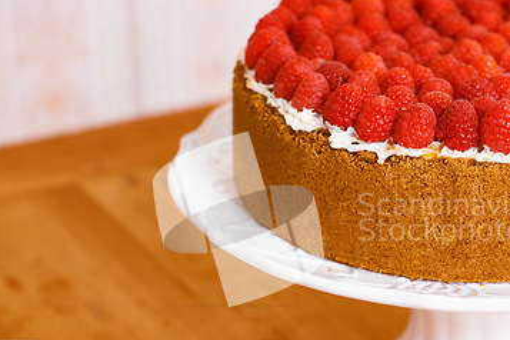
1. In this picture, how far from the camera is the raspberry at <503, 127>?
601 millimetres
